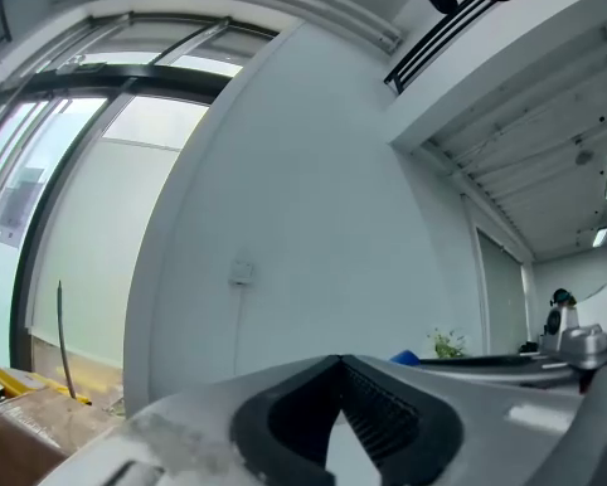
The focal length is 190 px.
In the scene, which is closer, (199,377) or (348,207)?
(199,377)

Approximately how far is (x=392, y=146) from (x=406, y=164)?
16.8 cm

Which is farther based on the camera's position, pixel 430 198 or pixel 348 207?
pixel 430 198

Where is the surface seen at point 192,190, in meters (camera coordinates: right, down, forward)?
(-0.427, -0.202, 0.691)

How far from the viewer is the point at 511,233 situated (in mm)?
1847

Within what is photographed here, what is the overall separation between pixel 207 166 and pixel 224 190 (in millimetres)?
136

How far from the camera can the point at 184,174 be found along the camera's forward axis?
0.684 m

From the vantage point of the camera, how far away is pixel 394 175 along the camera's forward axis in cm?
114.0

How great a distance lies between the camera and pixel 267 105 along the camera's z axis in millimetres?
953

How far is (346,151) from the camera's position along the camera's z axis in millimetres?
1040

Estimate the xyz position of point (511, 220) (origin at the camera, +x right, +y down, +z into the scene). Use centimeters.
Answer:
(315.3, -43.1, 190.0)

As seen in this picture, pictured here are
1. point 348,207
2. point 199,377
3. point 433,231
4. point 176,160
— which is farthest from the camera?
point 433,231

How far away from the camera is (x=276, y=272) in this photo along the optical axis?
0.704 meters

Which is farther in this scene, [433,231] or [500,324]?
[500,324]

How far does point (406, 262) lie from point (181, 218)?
105.8 cm

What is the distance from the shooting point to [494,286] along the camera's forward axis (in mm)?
1635

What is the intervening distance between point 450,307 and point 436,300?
6.99 inches

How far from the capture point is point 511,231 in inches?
72.53

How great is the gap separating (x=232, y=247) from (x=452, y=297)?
1.346m

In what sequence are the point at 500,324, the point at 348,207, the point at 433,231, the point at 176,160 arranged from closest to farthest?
1. the point at 176,160
2. the point at 348,207
3. the point at 433,231
4. the point at 500,324

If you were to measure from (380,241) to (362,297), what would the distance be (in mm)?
321

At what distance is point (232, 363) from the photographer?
555 mm

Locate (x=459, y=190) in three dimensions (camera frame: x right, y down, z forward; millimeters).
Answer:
(1529, -567, 1510)
